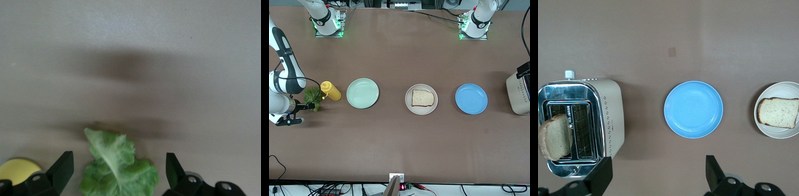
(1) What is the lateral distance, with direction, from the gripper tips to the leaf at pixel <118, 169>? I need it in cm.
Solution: 0.6 left
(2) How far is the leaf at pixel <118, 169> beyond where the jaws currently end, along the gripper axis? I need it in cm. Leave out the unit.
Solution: 4.4
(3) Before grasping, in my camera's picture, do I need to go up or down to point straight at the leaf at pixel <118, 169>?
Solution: down
